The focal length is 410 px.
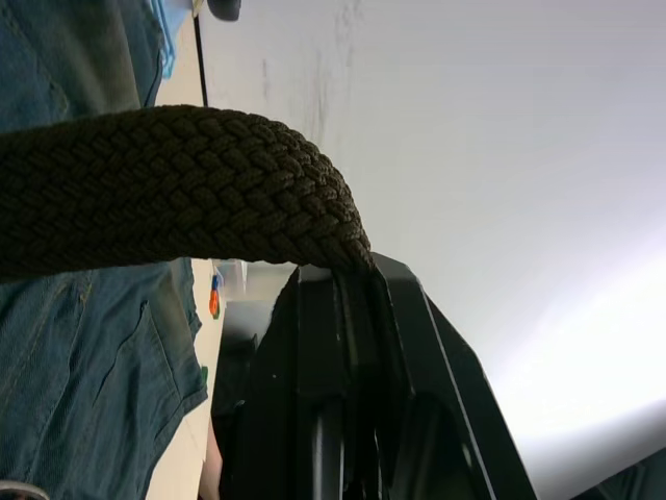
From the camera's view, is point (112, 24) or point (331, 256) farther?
point (112, 24)

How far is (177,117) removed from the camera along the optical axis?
3.35 inches

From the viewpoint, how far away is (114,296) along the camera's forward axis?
0.898ft

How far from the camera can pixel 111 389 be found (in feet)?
0.894

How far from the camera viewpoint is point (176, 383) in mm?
415

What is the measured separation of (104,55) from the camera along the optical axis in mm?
235

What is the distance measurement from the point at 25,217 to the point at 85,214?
15mm

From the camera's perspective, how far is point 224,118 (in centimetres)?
8.6

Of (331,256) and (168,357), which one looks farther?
(168,357)

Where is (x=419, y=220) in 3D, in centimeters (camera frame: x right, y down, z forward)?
(18.0, -5.6, 84.5)

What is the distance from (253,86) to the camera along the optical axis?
63.4 cm

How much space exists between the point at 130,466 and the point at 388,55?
0.600 m

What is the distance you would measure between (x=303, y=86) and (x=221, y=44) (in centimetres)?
13.5

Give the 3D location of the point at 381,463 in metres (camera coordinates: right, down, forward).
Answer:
(0.008, 0.036, 0.066)

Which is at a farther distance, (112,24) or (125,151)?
(112,24)

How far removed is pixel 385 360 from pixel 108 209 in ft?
0.216

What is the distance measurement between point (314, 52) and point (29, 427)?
575 mm

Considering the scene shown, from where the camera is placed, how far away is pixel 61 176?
0.088m

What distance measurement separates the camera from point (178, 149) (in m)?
0.082

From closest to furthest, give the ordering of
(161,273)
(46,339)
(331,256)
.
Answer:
1. (331,256)
2. (46,339)
3. (161,273)

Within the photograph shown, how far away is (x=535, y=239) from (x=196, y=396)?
79.5 centimetres

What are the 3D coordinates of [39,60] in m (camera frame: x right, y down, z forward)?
(-0.136, -0.086, 0.185)

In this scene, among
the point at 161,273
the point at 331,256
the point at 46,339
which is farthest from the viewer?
the point at 161,273
